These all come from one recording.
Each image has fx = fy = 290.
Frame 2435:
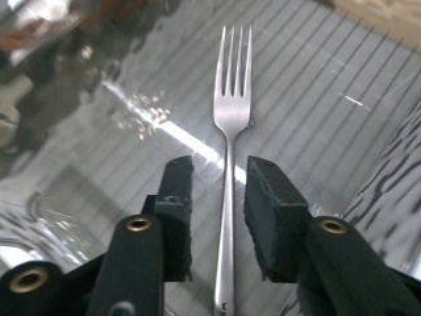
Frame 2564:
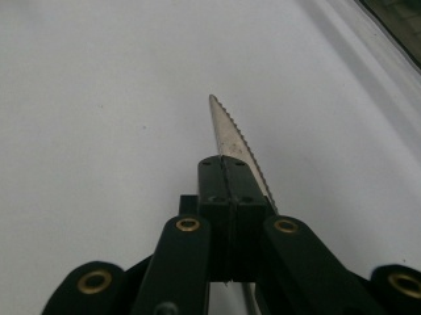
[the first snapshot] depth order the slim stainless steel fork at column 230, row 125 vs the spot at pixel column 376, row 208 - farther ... The slim stainless steel fork at column 230, row 125
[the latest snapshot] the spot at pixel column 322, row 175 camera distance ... 12.0 cm
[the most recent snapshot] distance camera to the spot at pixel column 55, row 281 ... 9.8 cm
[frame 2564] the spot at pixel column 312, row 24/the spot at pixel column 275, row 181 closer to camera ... The spot at pixel column 275, row 181
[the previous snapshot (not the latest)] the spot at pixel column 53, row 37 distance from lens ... 14.1 cm
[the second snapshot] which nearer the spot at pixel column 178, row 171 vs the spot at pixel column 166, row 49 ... The spot at pixel column 178, row 171
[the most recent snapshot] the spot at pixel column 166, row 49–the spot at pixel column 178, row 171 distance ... 6.3 cm
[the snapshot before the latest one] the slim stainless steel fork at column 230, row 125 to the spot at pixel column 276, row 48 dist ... 7.0 cm
